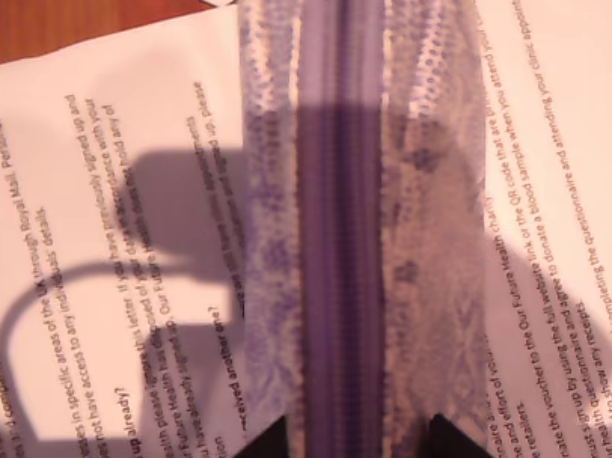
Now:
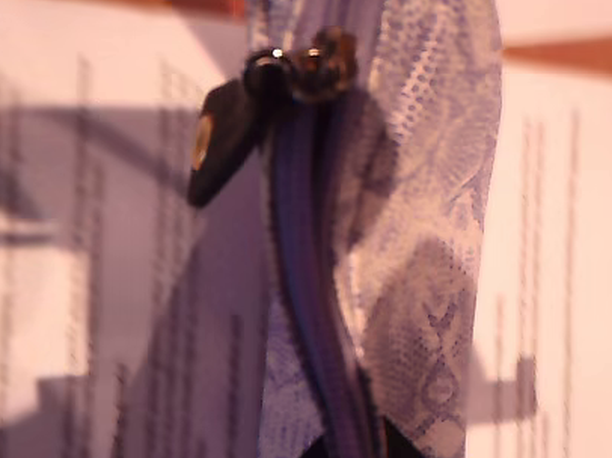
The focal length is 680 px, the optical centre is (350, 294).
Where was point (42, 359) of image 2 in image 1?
[59, 383]
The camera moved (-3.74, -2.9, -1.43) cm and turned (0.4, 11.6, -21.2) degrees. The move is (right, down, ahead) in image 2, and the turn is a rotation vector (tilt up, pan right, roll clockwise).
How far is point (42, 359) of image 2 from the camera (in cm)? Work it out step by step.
Same point in image 1: (59, 383)
Lens distortion: small
Without the rotation = (59, 383) rotated by (-0.4, -11.6, 21.2) degrees = (-135, 247)
Shift in x = -135 - 42 = -177 px
Pixels from centre = -135 - 350 = -485 px
Depth = (focal length * move right - pixels from centre * move ahead) / shift = (680 * (-3.74) - (-485) * (-1.43)) / (-177) = (-2543.2 - 693.55) / (-177) = -3236.75 / (-177) = 18.3 cm
